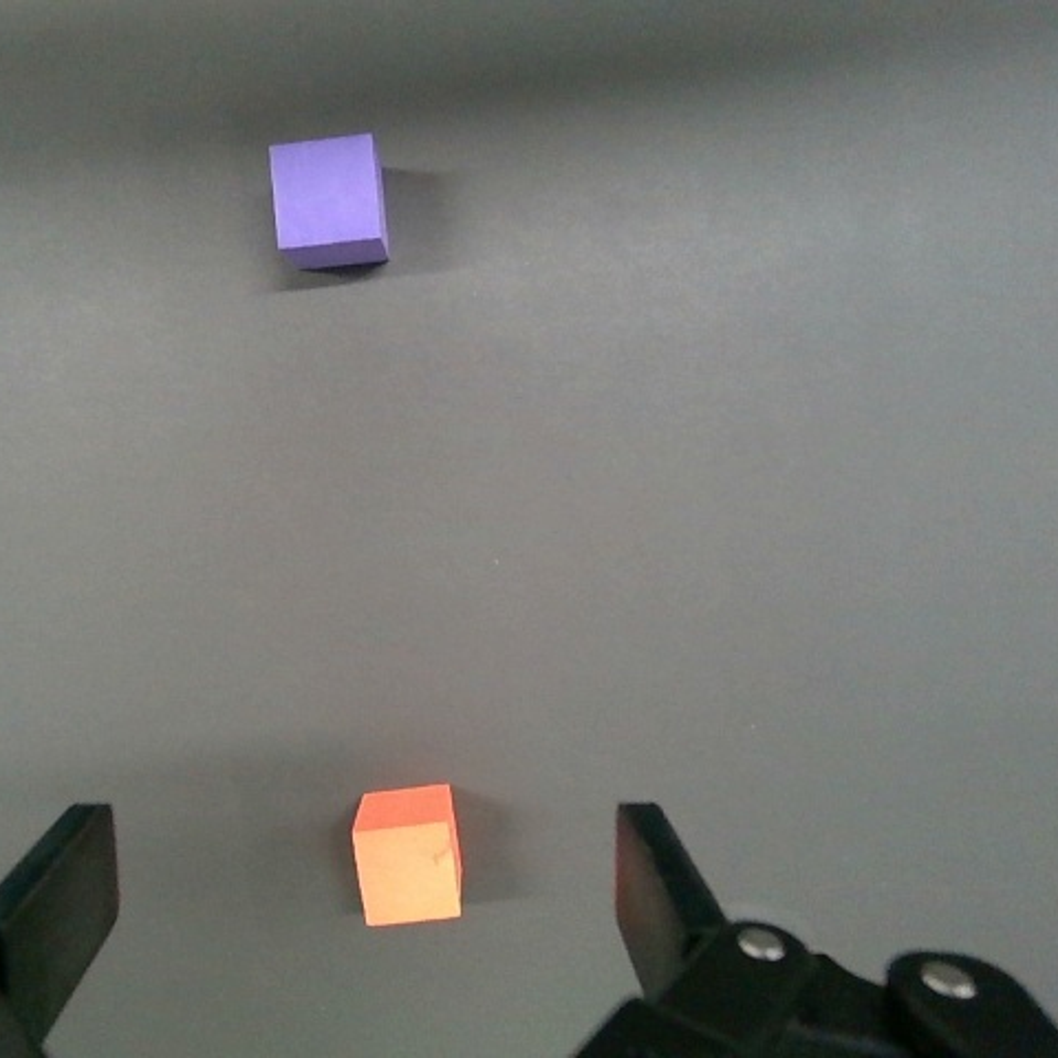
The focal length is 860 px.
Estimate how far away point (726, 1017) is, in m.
0.091
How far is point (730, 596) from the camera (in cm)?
55.3
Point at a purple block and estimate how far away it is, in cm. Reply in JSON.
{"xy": [329, 199], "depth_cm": 48.9}
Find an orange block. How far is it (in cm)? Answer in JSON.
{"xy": [406, 856], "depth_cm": 52.1}
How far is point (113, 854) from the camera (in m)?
0.179
